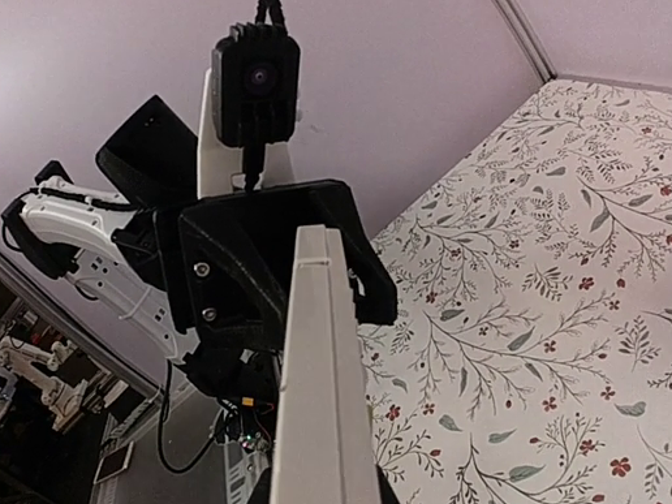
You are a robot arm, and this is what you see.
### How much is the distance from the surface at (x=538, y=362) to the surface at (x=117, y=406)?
approximately 94.9 cm

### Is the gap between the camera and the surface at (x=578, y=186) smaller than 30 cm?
no

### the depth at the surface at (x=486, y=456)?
approximately 35.6 cm

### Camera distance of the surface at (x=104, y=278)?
approximately 49.3 cm

